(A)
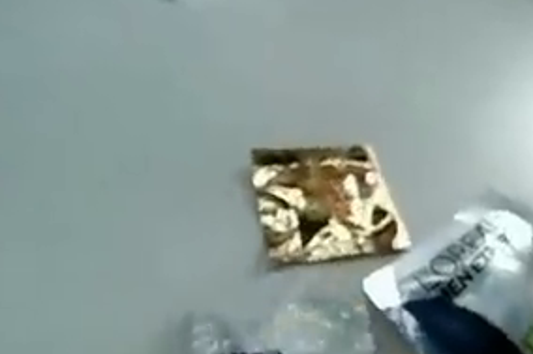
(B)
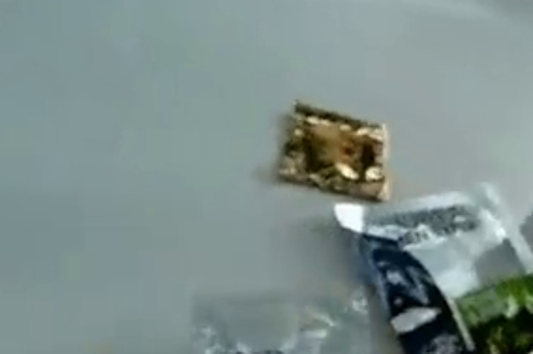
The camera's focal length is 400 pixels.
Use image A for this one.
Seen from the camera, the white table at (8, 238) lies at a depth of 6.4 inches.
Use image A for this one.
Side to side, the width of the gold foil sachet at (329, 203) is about 2.5 inches.
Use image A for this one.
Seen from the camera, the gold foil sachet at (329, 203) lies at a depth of 7.1 inches.
